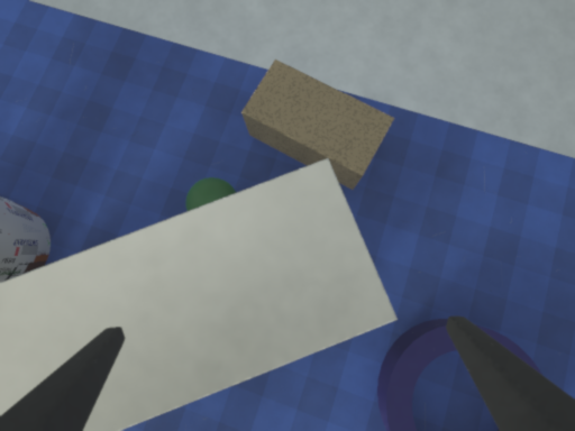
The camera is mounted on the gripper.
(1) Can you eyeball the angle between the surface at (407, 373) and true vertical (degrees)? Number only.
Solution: 90
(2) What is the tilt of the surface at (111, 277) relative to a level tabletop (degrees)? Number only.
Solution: 0
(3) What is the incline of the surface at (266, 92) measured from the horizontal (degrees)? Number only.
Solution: 0
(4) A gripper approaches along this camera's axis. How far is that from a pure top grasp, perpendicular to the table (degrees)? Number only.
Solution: 10
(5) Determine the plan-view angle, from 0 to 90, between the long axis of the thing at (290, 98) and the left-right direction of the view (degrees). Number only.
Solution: 30
